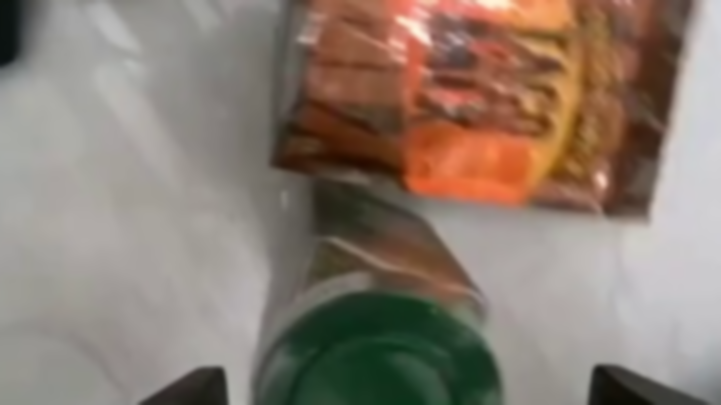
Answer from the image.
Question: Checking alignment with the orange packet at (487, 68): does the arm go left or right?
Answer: Right for the orange packet at (487, 68).

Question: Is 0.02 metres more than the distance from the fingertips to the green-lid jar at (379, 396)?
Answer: Yes.

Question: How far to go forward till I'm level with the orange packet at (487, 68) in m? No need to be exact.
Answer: 0.10 metres or so.

